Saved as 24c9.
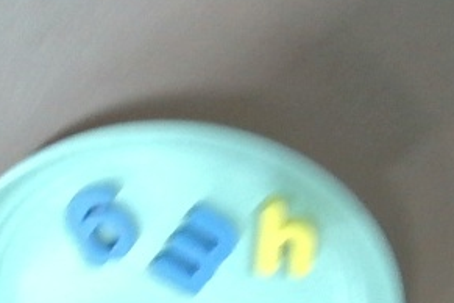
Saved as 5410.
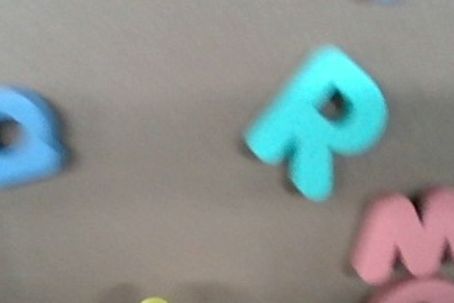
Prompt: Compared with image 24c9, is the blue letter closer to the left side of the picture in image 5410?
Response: No.

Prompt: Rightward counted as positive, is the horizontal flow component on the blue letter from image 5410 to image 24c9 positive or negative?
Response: Negative.

